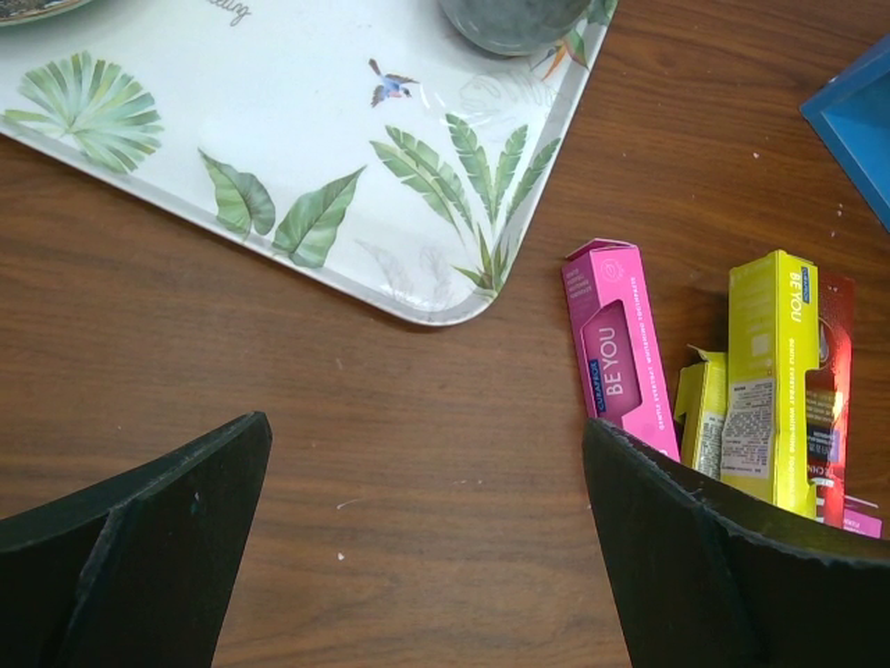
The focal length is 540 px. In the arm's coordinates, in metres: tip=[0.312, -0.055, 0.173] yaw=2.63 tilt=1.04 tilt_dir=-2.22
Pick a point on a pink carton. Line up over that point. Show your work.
Pink carton: at (609, 313)
Spot straight below the gripper: (369, 432)
Error right in the picture ~ 0.135 m
Error up in the picture ~ 0.069 m
Picture right, in the arm's axes = (cos(yaw), sin(yaw)) = (cos(2.63), sin(2.63)) = (-0.872, 0.490)
Picture up, in the arm's axes = (-sin(yaw), cos(yaw)) = (-0.490, -0.872)
Move = error right * picture right + error up * picture up = 0.135 * (-0.872, 0.490) + 0.069 * (-0.490, -0.872) = (-0.152, 0.006) m
Target = tip + move = (0.312, -0.055) + (-0.152, 0.006) = (0.160, -0.049) m
Distance to move = sqrt((-0.152)**2 + 0.006**2) = 0.152 m
Lined up to begin with (within 0.02 m)? 0.152 >= 0.02, so no
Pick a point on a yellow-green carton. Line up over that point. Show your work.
Yellow-green carton: at (773, 291)
Spot straight below the gripper: (369, 432)
Error right in the picture ~ 0.216 m
Error up in the picture ~ 0.078 m
Picture right, in the arm's axes = (cos(yaw), sin(yaw)) = (cos(2.63), sin(2.63)) = (-0.872, 0.490)
Picture up, in the arm's axes = (-sin(yaw), cos(yaw)) = (-0.490, -0.872)
Move = error right * picture right + error up * picture up = 0.216 * (-0.872, 0.490) + 0.078 * (-0.490, -0.872) = (-0.227, 0.038) m
Target = tip + move = (0.312, -0.055) + (-0.227, 0.038) = (0.085, -0.017) m
Distance to move = sqrt((-0.227)**2 + 0.038**2) = 0.230 m
Lined up to begin with (within 0.02 m)? 0.230 >= 0.02, so no
